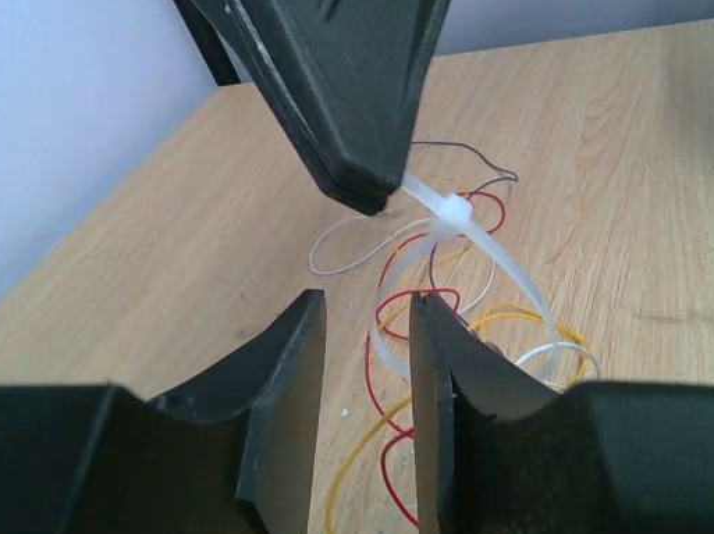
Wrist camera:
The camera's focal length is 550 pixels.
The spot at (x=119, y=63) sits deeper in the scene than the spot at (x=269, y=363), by sixty-seven centimetres.
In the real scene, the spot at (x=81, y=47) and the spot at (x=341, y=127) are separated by seventy-seven centimetres, point to point.
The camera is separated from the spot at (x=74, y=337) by fifty-one centimetres.
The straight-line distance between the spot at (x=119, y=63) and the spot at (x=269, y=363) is eighty-one centimetres.
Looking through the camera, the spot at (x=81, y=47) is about seventy-two centimetres away.
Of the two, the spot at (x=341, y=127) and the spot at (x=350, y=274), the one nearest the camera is the spot at (x=341, y=127).
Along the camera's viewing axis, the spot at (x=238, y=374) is nine centimetres out.
